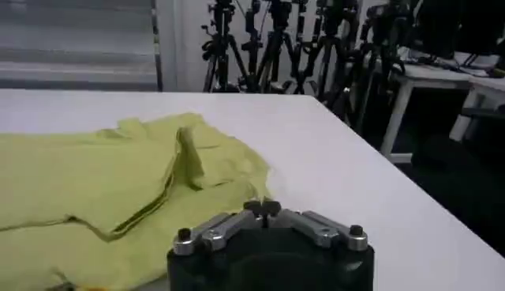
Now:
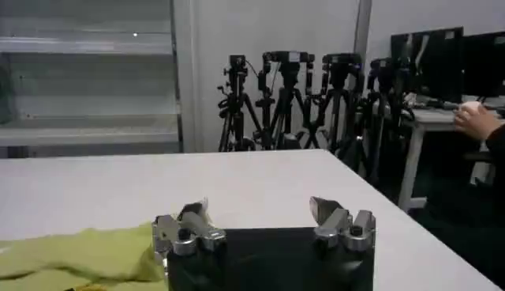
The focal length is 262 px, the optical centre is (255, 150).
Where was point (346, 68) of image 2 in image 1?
[341, 13]
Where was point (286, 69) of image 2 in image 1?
[276, 11]
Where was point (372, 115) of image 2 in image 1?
[362, 68]
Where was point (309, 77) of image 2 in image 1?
[301, 22]
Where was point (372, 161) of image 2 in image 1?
[358, 115]
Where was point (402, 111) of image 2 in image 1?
[393, 64]
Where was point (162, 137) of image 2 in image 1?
[140, 78]
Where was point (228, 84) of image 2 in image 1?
[213, 23]
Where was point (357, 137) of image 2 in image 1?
[345, 90]
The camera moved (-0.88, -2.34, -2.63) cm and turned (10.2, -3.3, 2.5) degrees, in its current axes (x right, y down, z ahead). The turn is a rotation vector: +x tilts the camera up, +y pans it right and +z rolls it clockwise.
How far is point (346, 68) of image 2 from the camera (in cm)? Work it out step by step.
Match in image 1: (341, 13)
Lens distortion: small
With the camera's turn undone = (341, 13) rotated by (-10.2, 3.3, -2.5) degrees = (346, 62)
Disparity in y = 62 - 68 = -6 px, too small to triangulate
Depth: about 129.5 cm
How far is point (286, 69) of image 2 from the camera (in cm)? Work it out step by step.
Match in image 1: (276, 11)
Lens distortion: small
With the camera's turn undone = (276, 11) rotated by (-10.2, 3.3, -2.5) degrees = (284, 65)
Disparity in y = 65 - 69 = -4 px, too small to triangulate
Depth: about 128.4 cm
